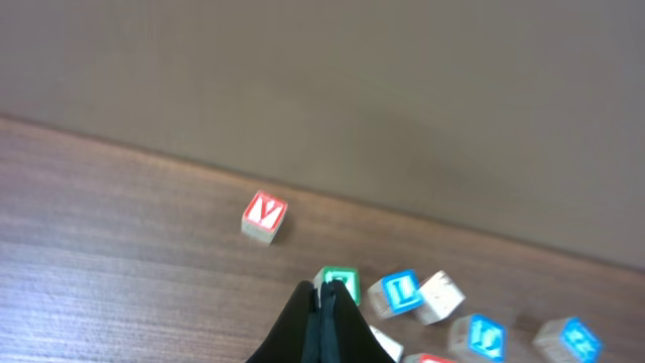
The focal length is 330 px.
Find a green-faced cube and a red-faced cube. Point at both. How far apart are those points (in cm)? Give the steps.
Green-faced cube: at (337, 271), depth ≈ 27.2 cm
Red-faced cube: at (263, 217), depth ≈ 28.3 cm
Gap across the image ≈ 7.7 cm
Depth gap = 28.3 - 27.2 = 1.1 cm
Distance = √(gap across the image² + depth gap²) = √(7.7² + 1.1²) = 7.8 cm
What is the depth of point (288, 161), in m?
0.31
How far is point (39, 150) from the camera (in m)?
0.30
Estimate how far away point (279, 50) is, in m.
0.21
